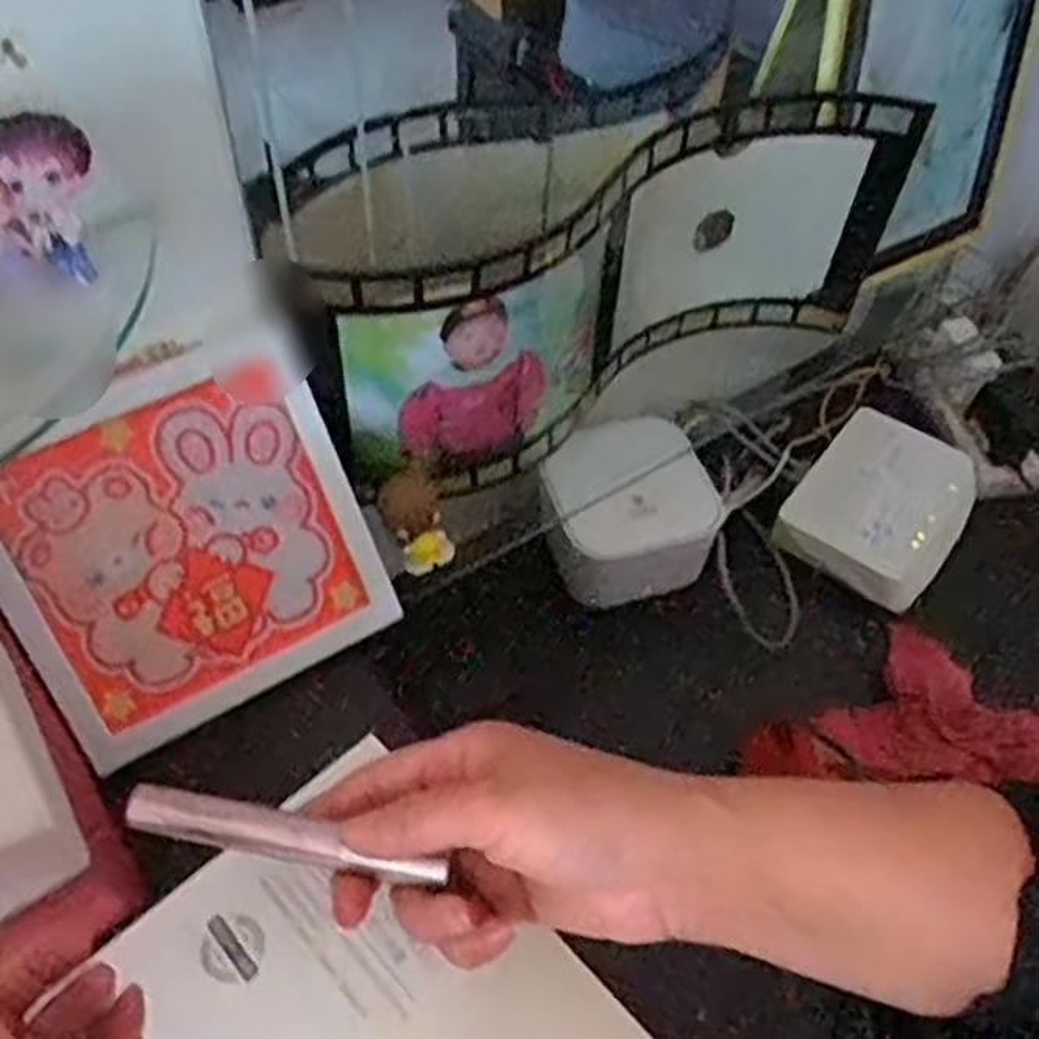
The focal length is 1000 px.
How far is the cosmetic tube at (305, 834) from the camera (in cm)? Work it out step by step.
Edge pixels: (126, 803), (448, 869)
True span ≈ 11.4 cm
Apparent span = √((448 − 126)² + (869 − 803)²) = 329 px
Depth = focal length × true span / apparent span = 1000 × 11.4 / 329 = 34.7 cm
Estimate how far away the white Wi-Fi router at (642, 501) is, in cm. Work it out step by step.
Edge pixels: (631, 418), (631, 602)
True span ≈ 13.3 cm
Apparent span = 602 − 418 = 184 px
Depth = focal length × true span / apparent span = 1000 × 13.3 / 184 = 72.3 cm
